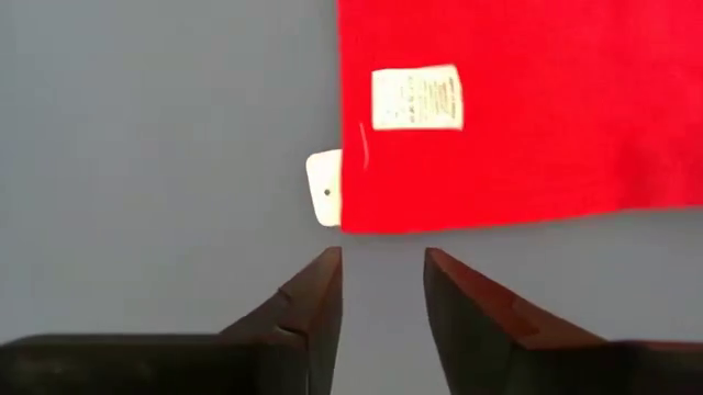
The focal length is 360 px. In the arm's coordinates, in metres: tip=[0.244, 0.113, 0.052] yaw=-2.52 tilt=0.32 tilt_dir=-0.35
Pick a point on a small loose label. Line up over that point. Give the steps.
Small loose label: at (325, 190)
Spot straight below the gripper: (400, 227)
Error right in the picture ~ -0.036 m
Error up in the picture ~ 0.016 m
Picture right, in the arm's axes = (cos(yaw), sin(yaw)) = (cos(-2.52), sin(-2.52)) = (-0.813, -0.582)
Picture up, in the arm's axes = (-sin(yaw), cos(yaw)) = (0.582, -0.813)
Move = error right * picture right + error up * picture up = -0.036 * (-0.813, -0.582) + 0.016 * (0.582, -0.813) = (0.039, 0.008) m
Goal = tip + move = (0.244, 0.113) + (0.039, 0.008) = (0.283, 0.121) m
Length of the move = sqrt(0.039**2 + 0.008**2) = 0.040 m
Lined up already (within 0.02 m)? 0.040 >= 0.02, so no
